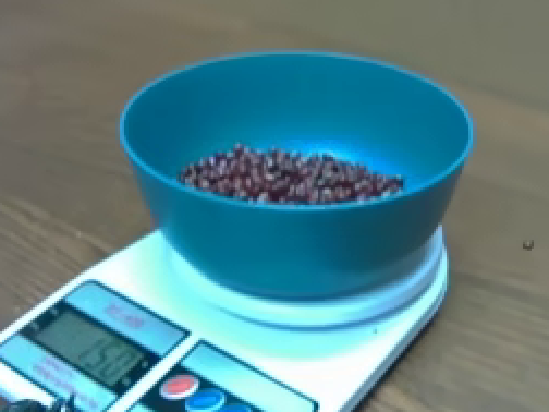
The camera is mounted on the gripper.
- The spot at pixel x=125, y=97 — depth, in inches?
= 24.1
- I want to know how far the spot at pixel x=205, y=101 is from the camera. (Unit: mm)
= 408
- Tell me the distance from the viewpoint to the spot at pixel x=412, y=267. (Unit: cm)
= 34.2
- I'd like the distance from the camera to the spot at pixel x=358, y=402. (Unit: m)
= 0.330
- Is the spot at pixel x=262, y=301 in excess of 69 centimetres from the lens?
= No
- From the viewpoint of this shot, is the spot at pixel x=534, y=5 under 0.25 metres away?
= No
